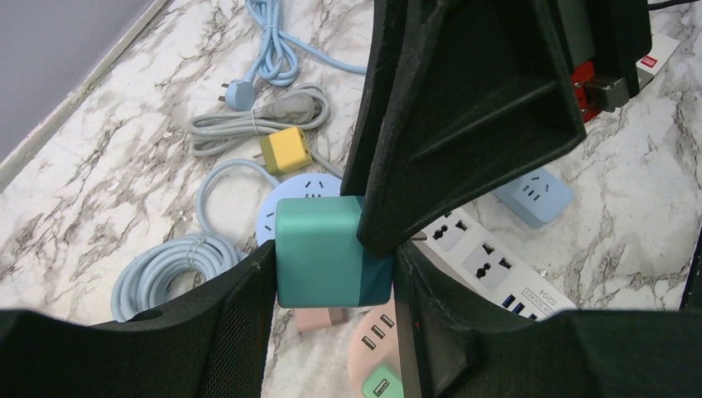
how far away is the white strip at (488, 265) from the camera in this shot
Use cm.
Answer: Approx. 31.7cm
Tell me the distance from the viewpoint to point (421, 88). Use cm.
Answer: Approx. 10.5cm
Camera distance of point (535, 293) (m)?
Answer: Approx. 0.301m
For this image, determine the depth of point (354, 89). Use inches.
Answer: Approx. 17.0in
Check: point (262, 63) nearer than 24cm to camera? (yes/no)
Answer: No
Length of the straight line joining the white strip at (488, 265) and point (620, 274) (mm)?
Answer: Approx. 127mm
